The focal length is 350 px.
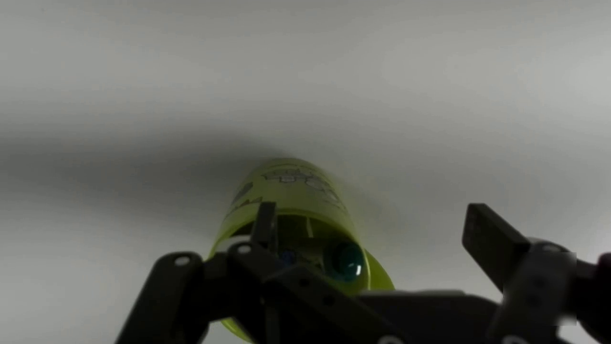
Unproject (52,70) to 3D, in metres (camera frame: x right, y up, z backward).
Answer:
(-0.167, 0.067, -0.230)

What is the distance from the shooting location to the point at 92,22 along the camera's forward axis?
8.73 inches

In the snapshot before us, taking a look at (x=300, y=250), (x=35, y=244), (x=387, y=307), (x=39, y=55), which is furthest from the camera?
(x=35, y=244)

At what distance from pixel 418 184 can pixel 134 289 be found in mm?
243

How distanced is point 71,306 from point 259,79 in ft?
0.80

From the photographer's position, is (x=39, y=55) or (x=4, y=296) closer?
(x=39, y=55)

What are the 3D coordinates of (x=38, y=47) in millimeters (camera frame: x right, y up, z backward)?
(-172, 81, -225)

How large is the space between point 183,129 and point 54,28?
9.8 centimetres

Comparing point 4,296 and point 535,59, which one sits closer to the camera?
point 535,59

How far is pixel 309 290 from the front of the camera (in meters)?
0.09

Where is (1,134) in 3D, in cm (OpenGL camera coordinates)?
(-21.0, 2.7, -24.1)

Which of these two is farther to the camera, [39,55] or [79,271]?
[79,271]

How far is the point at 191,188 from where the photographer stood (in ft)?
0.86

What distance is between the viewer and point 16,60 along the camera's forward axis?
22.7cm

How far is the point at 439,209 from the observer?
0.28 meters

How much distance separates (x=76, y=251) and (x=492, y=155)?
0.33 metres

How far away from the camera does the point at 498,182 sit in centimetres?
27.2

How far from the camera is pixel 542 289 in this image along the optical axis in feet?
0.29

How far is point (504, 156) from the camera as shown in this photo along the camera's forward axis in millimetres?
265

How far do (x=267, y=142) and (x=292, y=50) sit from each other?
0.07m

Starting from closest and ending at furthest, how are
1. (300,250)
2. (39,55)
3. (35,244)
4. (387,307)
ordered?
(387,307) < (300,250) < (39,55) < (35,244)

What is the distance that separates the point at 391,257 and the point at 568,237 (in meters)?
0.15

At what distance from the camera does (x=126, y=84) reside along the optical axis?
235mm
